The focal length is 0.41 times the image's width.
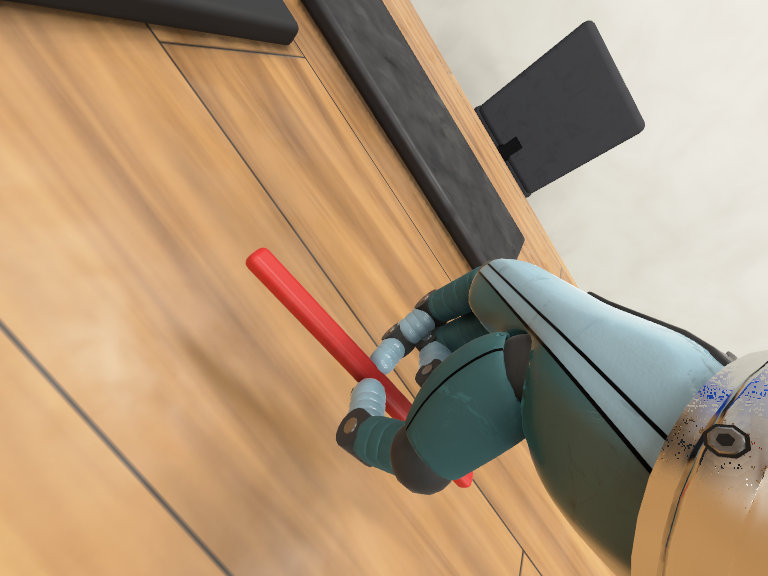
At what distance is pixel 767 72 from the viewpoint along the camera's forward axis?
1.688 metres

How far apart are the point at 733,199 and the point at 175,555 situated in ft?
9.391

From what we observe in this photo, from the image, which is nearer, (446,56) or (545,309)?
(545,309)

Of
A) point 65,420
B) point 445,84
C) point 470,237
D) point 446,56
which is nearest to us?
point 65,420

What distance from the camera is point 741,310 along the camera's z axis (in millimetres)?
2181

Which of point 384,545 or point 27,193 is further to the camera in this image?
point 384,545

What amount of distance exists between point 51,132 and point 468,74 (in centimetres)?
263.9

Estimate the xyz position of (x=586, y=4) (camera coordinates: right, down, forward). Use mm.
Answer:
(1126, -1577, 1872)

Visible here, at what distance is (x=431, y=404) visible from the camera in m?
0.083

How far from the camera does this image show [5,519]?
0.336ft

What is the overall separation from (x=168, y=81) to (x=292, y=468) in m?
0.230

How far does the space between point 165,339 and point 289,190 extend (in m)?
0.129

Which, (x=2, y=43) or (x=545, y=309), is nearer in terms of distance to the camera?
(x=545, y=309)

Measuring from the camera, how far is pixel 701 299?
7.396ft

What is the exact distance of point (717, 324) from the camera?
2277mm

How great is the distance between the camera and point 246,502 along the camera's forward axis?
14.8 cm

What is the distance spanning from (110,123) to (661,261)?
2896 mm

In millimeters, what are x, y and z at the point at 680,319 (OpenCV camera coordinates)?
(2084, 221, 2366)

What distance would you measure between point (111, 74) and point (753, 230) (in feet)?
9.657

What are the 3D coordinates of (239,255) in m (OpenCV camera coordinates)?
(-0.082, -0.018, 0.190)

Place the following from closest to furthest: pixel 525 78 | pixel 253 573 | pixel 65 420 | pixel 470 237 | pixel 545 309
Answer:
pixel 545 309, pixel 65 420, pixel 253 573, pixel 470 237, pixel 525 78

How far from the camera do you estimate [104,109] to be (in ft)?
0.551

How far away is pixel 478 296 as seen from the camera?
0.104 metres
